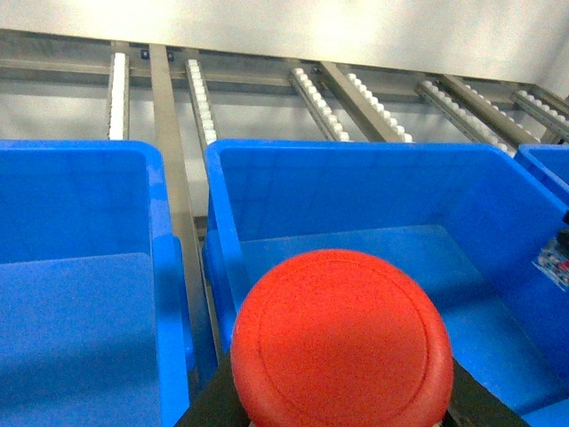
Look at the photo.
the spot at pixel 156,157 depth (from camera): 343 millimeters
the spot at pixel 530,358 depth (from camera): 482 millimeters
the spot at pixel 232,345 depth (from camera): 63 millimeters
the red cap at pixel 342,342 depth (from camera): 61 millimeters
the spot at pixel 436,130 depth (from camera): 1352 millimeters
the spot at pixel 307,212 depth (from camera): 492 millimeters
